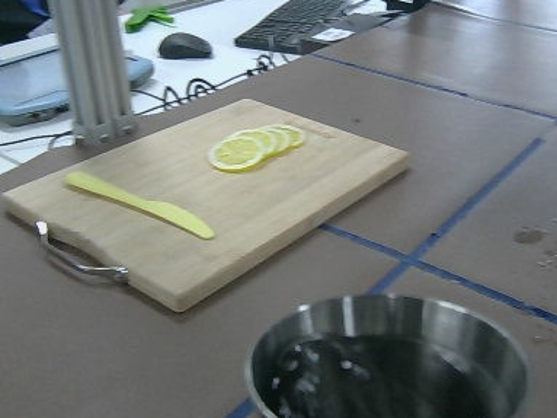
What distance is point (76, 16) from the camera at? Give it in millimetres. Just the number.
679
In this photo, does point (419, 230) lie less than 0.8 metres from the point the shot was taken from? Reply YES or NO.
YES
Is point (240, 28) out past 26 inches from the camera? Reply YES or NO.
YES
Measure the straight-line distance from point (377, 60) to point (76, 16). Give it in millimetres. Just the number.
504
